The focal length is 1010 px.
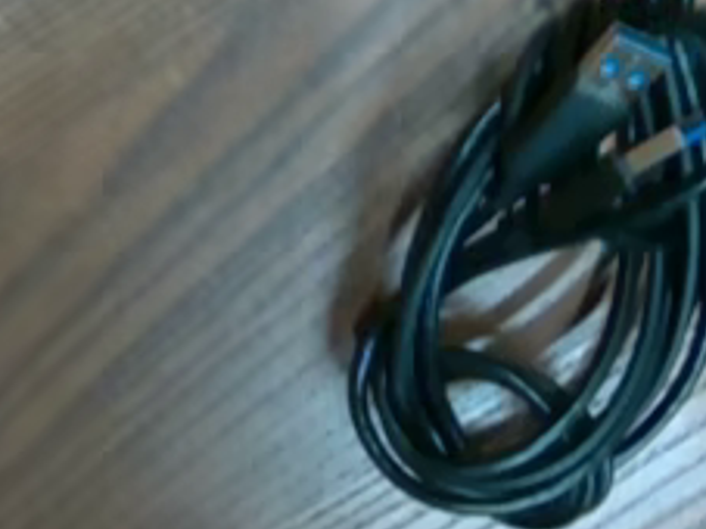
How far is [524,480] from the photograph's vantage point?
0.806ft

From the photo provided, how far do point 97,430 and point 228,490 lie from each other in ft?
0.126

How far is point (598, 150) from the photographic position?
196 millimetres

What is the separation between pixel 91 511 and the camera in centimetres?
26.9

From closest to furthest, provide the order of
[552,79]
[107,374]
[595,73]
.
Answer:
[595,73] < [552,79] < [107,374]

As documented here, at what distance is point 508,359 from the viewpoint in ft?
0.878

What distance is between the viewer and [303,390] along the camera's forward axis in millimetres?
264

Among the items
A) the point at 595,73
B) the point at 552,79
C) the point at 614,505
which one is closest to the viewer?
the point at 595,73

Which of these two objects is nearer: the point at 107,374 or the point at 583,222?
the point at 583,222

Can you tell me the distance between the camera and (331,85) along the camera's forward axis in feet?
0.779

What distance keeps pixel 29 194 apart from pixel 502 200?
11.1 cm

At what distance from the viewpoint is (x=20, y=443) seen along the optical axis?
0.259m

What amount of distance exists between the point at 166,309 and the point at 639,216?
11.5 cm

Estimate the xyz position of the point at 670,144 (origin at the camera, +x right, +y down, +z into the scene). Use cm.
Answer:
(5.7, -2.2, 18.3)

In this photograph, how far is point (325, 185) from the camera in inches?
9.68

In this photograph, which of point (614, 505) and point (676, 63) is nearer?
point (676, 63)

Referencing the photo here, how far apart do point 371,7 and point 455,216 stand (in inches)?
2.13

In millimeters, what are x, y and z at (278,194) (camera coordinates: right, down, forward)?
(-18, -17, 245)

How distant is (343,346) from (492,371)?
0.039 meters

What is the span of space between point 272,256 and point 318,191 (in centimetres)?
2.0

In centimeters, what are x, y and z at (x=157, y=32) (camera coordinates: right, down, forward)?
(-4.5, -5.3, 22.8)

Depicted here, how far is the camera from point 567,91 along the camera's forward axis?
7.44 inches

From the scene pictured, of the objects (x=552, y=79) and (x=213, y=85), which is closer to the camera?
(x=552, y=79)
